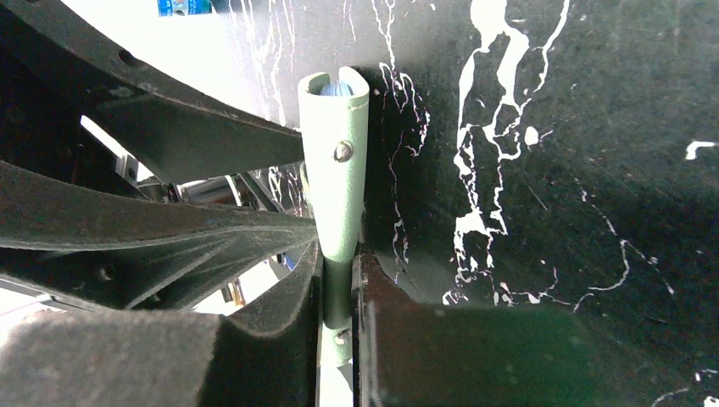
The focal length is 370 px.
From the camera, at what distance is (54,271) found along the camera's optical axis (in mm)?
109

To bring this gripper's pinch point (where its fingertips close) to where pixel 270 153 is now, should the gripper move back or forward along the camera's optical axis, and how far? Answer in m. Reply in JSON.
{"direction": "forward", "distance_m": 0.025}

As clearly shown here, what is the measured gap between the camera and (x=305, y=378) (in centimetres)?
6.6

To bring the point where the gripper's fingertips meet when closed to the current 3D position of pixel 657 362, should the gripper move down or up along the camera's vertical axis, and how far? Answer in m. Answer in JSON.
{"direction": "down", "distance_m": 0.020}

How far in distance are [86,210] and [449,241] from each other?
119 millimetres

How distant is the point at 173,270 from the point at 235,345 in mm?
115

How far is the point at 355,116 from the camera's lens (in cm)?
10.4

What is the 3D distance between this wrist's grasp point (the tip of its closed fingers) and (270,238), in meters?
0.030

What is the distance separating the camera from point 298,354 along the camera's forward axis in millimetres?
59

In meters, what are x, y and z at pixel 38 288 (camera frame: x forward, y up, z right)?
(0.107, -0.024, -0.095)

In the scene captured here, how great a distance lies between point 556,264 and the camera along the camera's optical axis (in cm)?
10.4

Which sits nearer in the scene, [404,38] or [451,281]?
[404,38]

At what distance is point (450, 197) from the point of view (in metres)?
0.134

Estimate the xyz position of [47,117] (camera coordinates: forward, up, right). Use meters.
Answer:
(0.124, 0.031, -0.107)

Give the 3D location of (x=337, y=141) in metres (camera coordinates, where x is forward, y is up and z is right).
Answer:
(0.106, 0.019, -0.007)

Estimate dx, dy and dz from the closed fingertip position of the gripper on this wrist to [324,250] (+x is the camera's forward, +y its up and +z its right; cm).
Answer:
(-2.6, 0.3, -0.4)

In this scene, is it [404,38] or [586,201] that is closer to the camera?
[586,201]

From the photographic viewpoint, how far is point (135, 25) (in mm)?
535

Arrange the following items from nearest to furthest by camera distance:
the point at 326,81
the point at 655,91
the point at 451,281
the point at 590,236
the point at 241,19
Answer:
the point at 655,91
the point at 590,236
the point at 326,81
the point at 451,281
the point at 241,19

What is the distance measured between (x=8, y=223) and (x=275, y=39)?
17.7cm

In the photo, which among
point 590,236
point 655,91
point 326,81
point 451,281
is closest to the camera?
point 655,91

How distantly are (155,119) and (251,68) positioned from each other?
0.505 feet

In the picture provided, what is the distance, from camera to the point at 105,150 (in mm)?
152

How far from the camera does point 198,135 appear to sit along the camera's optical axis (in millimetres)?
156

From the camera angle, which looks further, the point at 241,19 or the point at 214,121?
the point at 241,19

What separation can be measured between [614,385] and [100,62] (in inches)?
7.45
